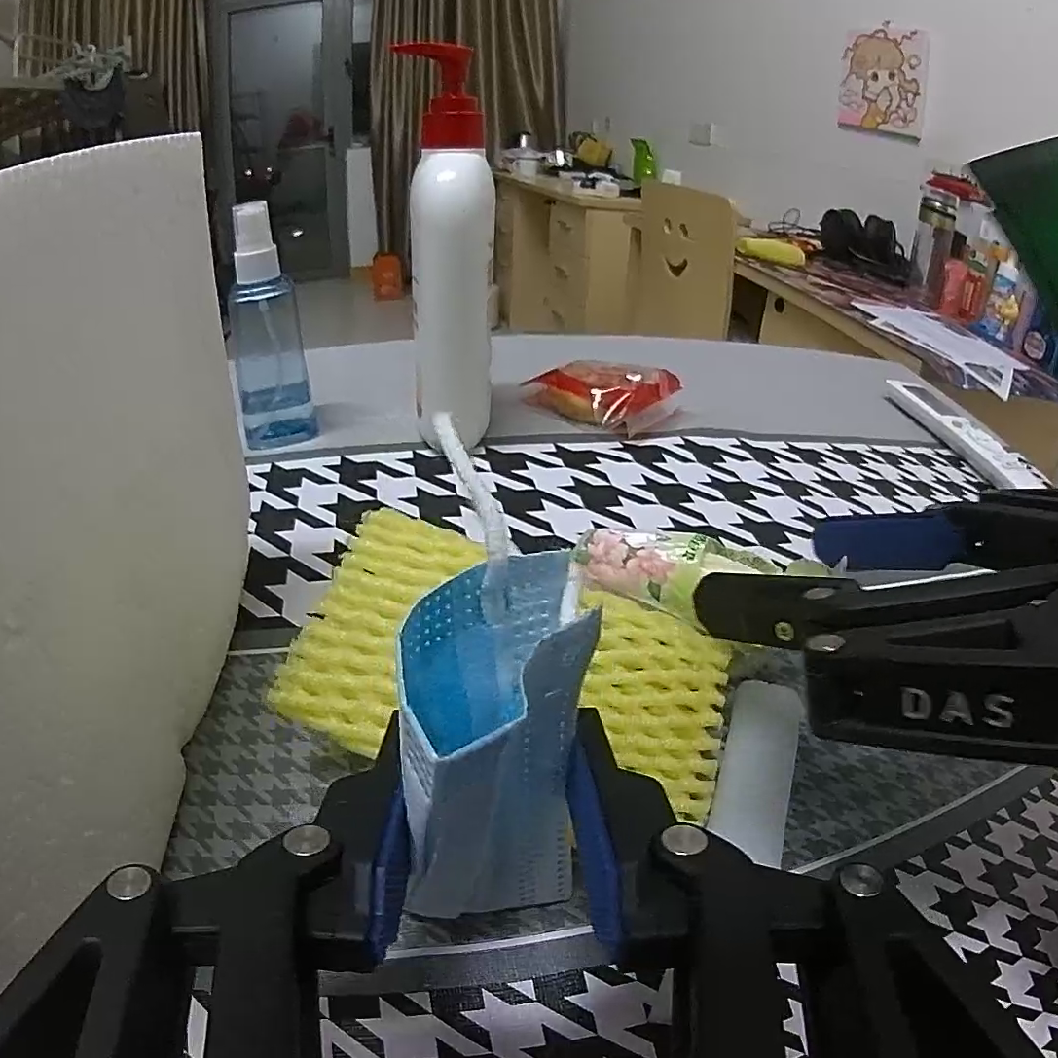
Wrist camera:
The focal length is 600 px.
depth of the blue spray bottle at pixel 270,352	27 cm
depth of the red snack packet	31 cm
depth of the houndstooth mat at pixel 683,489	27 cm
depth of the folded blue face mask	8 cm
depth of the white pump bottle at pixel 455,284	23 cm
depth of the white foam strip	15 cm
